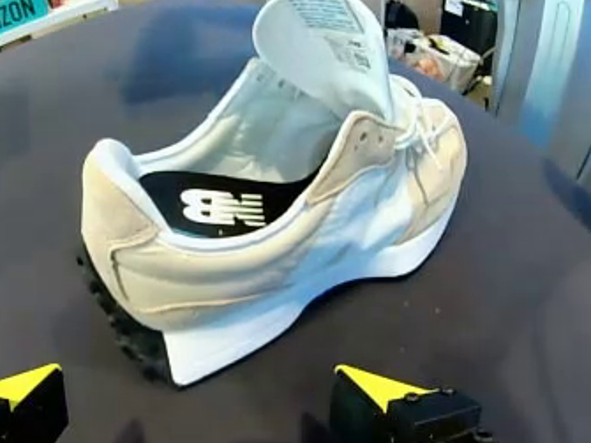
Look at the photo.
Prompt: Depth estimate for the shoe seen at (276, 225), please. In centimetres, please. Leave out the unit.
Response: 15.0

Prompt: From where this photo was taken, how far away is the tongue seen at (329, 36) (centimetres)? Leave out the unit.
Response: 15.7

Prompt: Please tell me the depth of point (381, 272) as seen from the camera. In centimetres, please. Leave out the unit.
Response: 22.7

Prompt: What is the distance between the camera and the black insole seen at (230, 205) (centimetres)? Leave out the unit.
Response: 18.0

